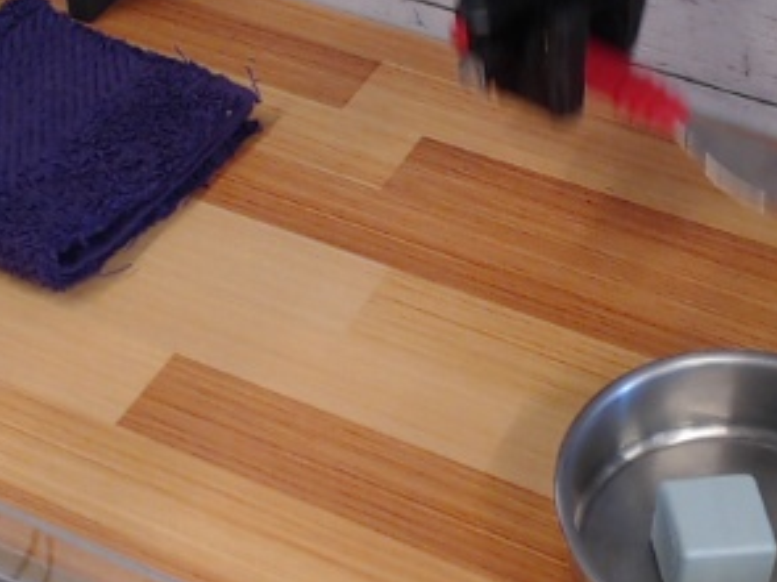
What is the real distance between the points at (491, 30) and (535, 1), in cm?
1.9
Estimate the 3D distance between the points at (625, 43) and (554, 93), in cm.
4.1
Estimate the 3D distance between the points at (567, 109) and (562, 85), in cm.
1.4
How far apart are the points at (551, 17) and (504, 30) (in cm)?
1.4
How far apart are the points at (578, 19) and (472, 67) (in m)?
0.03
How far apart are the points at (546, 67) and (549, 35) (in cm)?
1.3
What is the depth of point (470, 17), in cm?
42.7
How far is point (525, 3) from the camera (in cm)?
44.8
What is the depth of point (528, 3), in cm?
44.7
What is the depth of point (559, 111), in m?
0.48
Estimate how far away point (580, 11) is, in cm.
45.1
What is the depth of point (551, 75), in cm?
46.4
